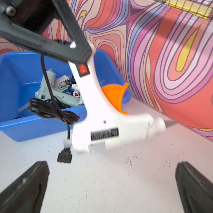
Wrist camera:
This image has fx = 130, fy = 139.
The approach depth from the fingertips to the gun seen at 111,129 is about 4.4 centimetres.
